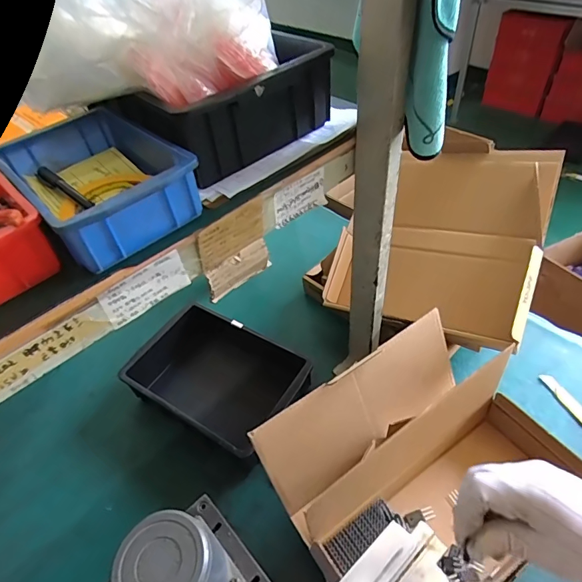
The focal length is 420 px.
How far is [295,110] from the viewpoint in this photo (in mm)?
459

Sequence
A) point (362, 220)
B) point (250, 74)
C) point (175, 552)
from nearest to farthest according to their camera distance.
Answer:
1. point (175, 552)
2. point (250, 74)
3. point (362, 220)

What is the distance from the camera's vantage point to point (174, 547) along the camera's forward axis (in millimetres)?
333

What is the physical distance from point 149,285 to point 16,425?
0.587 metres

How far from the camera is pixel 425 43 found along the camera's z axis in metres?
0.385

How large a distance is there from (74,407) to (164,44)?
2.211 ft

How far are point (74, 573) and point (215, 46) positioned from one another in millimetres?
716

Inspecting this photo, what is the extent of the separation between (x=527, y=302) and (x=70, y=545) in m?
0.780

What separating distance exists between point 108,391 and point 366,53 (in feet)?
2.329

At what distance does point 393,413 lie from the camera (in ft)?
2.017

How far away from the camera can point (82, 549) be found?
631 millimetres

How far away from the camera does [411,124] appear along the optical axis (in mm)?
443

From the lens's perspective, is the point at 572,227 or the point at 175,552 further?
the point at 572,227

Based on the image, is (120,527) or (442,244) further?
(442,244)

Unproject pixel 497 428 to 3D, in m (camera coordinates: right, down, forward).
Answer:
(0.312, 0.208, 0.632)

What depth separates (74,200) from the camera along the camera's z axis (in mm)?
403

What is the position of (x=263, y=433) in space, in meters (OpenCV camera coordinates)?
(-0.034, 0.177, 0.521)

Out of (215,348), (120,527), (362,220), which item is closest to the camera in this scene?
(362,220)

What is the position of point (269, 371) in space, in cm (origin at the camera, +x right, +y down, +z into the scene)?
(-4.3, 16.0, 83.5)

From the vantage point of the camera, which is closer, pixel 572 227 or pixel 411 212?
pixel 411 212

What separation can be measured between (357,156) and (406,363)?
0.985ft

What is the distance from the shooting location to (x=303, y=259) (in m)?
1.022

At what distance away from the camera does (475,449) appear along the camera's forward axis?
2.013ft
